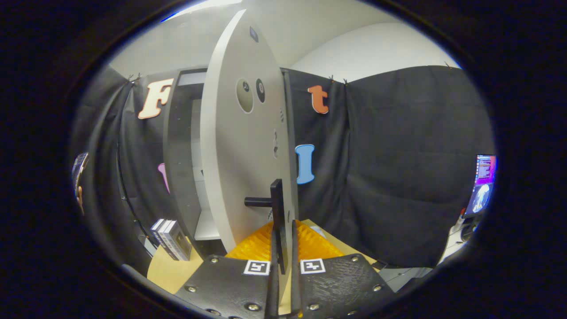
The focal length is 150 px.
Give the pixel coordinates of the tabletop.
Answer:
(170, 270)

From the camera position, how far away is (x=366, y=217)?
1.103 m

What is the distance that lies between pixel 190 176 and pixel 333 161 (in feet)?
3.468

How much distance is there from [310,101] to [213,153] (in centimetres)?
116.2

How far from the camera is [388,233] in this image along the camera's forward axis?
2.868 ft

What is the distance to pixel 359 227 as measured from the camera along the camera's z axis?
46.92 inches

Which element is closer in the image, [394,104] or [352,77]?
[394,104]

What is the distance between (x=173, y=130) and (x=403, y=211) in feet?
4.604

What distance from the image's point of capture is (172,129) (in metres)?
0.323

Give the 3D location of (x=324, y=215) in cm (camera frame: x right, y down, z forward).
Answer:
(34.8, 54.9, 128.2)

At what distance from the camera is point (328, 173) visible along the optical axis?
1208mm

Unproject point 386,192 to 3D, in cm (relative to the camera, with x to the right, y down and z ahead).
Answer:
(77.9, 24.1, 93.6)

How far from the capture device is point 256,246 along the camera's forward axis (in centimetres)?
9.3

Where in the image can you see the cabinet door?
(244,146)

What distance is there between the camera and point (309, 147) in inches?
43.61

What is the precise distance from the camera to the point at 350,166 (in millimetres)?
1273

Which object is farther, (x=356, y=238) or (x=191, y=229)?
(x=356, y=238)

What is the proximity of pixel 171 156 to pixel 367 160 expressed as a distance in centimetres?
128.0

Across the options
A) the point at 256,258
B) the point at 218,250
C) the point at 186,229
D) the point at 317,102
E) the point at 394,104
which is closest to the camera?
the point at 256,258
